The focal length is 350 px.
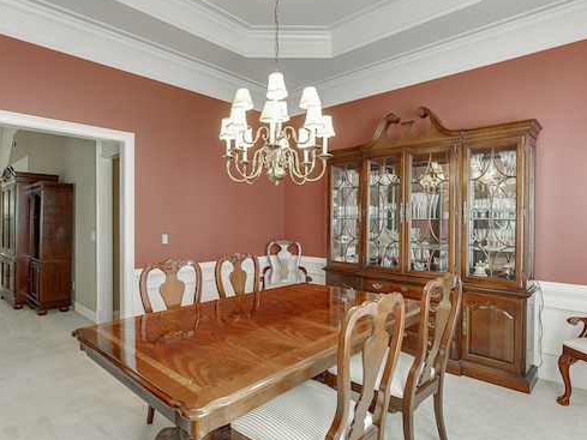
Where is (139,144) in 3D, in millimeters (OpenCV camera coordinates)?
(-1500, -736, 3346)

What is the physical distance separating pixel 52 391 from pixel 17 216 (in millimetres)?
3529

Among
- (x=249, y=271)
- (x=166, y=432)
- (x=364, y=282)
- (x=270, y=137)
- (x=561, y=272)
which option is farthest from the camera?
(x=249, y=271)

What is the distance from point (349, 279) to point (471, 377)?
1327 mm

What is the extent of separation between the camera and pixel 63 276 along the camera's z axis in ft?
15.8

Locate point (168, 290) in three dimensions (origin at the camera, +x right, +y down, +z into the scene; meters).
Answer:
(-0.88, 0.50, 2.42)

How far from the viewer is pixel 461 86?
3.47 m

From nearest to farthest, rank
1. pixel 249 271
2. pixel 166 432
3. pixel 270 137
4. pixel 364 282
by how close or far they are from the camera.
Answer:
pixel 166 432 < pixel 270 137 < pixel 364 282 < pixel 249 271

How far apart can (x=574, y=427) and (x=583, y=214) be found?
5.09ft

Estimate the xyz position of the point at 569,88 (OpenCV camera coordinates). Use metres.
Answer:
(2.18, -1.05, 3.01)

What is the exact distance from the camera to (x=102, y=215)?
426 cm

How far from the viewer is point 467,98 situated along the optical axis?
3442 millimetres

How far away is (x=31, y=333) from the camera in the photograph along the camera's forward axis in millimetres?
3922

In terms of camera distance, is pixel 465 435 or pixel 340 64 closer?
pixel 465 435

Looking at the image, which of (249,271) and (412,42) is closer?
(412,42)

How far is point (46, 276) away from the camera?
15.2 ft

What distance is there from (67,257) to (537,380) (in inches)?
221

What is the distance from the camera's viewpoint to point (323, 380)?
2.47 metres

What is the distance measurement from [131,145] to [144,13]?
1130mm

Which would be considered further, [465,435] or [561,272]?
[561,272]

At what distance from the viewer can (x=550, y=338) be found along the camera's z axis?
10.2 feet

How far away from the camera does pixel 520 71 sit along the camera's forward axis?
3195 mm

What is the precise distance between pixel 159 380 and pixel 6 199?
6276 millimetres
